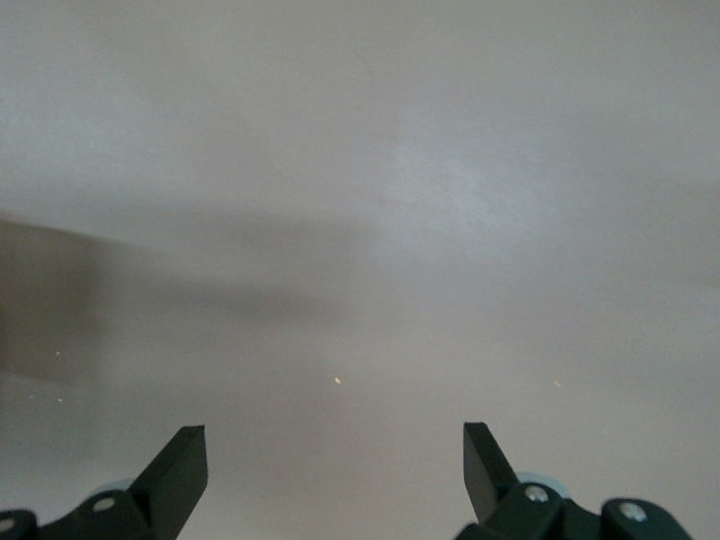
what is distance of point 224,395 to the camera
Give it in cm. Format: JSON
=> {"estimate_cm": 49.2}
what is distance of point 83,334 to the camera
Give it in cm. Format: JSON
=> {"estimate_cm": 48.3}
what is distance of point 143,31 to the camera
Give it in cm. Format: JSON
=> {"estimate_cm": 43.9}
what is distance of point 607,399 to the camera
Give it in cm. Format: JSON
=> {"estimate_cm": 49.0}
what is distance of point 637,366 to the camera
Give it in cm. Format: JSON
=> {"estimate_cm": 48.5}
